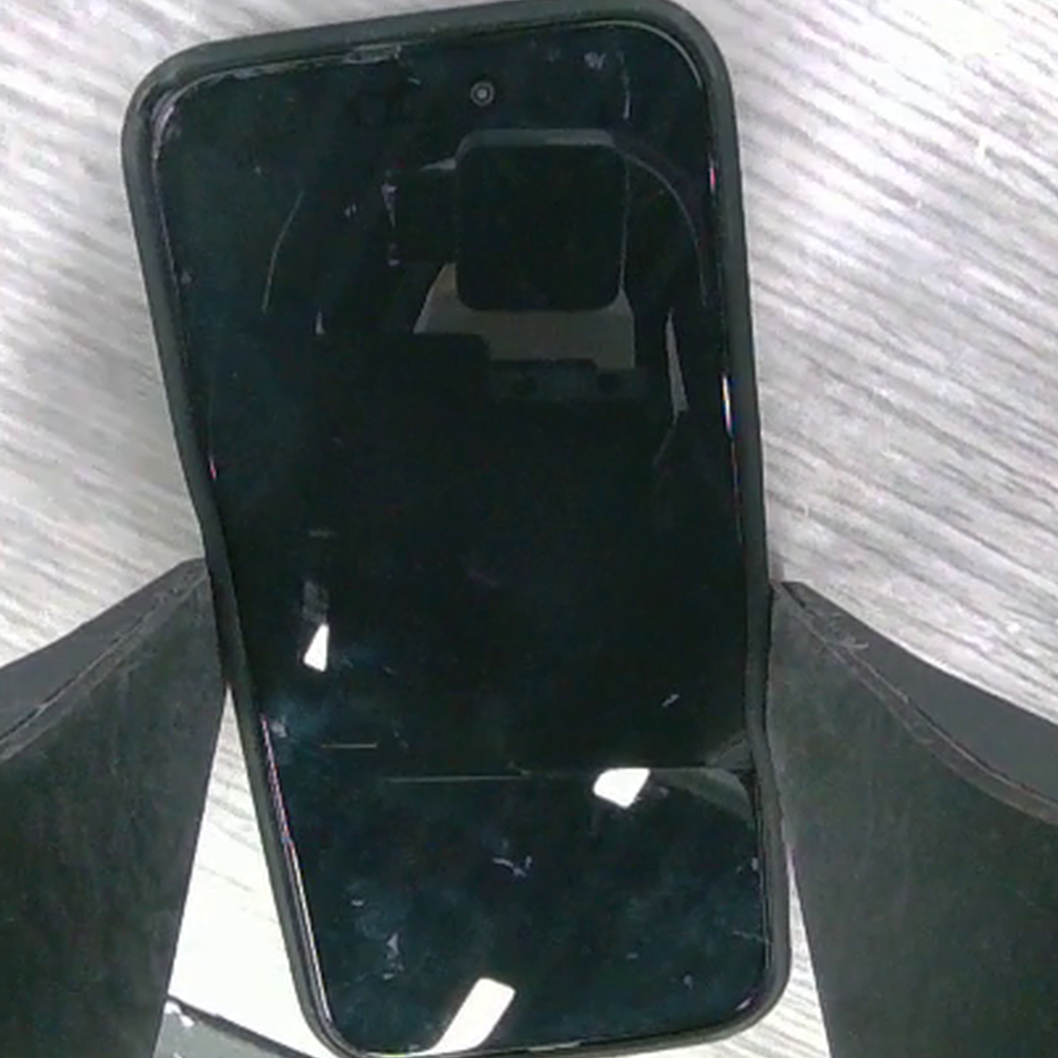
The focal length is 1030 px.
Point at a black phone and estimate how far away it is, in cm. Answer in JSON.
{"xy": [443, 240], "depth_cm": 12.8}
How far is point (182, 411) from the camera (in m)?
0.13
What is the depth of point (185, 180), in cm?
12.7
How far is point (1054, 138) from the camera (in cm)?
13.6
